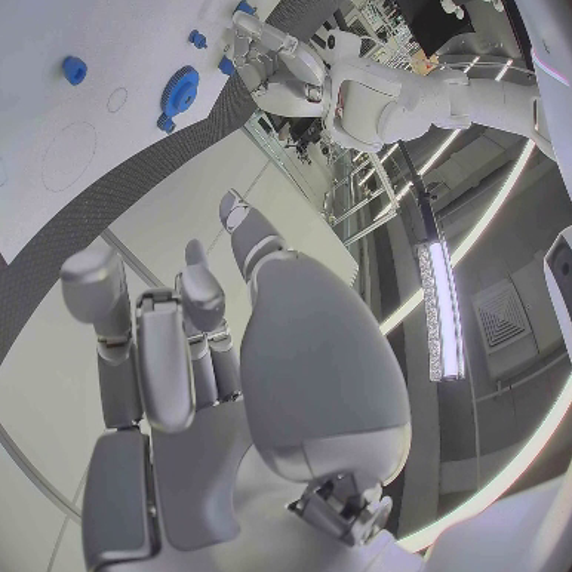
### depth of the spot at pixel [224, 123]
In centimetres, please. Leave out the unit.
51.9

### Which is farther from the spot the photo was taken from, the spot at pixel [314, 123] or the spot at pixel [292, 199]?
spot at pixel [314, 123]

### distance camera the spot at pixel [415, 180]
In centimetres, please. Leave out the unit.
67.9

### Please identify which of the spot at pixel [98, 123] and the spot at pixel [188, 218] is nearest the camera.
spot at pixel [98, 123]

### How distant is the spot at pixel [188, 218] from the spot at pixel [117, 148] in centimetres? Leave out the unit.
104.8

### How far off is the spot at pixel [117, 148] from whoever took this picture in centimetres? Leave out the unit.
17.3

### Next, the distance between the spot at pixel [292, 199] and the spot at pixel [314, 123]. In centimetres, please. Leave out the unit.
80.0

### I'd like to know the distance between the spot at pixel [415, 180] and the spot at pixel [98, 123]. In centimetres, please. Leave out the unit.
92.4

